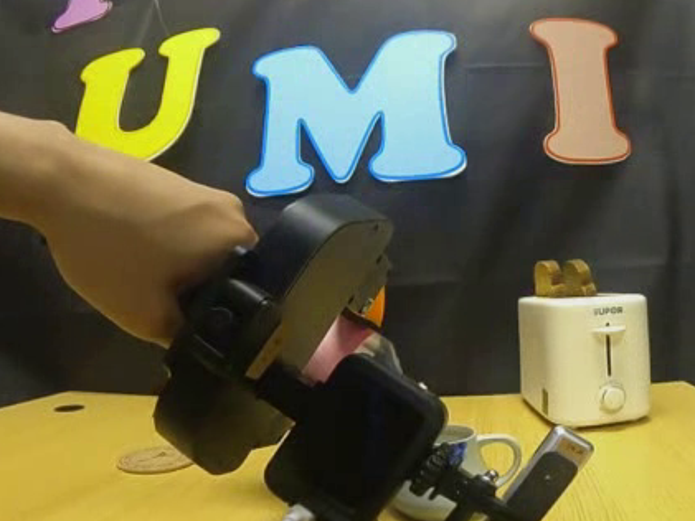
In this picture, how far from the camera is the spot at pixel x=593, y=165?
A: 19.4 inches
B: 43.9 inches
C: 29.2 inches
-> C: 29.2 inches
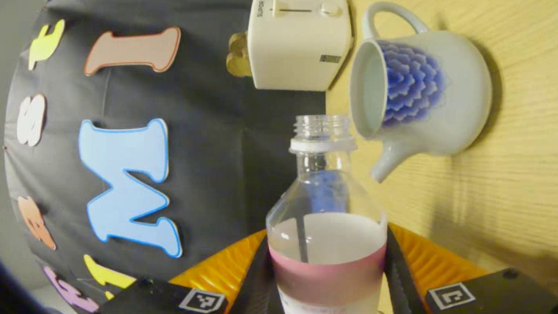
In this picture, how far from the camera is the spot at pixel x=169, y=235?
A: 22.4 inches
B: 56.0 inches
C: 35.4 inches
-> A: 22.4 inches
